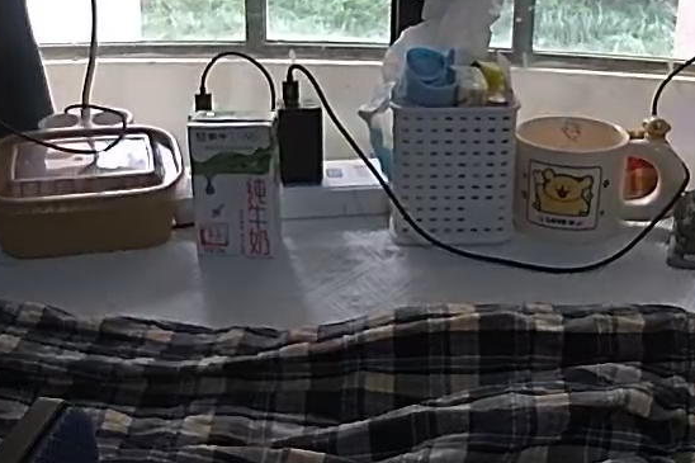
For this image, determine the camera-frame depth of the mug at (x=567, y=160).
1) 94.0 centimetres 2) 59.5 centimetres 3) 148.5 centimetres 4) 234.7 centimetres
2

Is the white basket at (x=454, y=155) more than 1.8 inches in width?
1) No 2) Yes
2

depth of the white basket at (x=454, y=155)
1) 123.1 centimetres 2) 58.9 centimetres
2

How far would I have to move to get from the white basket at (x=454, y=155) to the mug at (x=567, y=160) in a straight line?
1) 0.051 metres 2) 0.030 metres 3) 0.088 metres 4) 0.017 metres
3

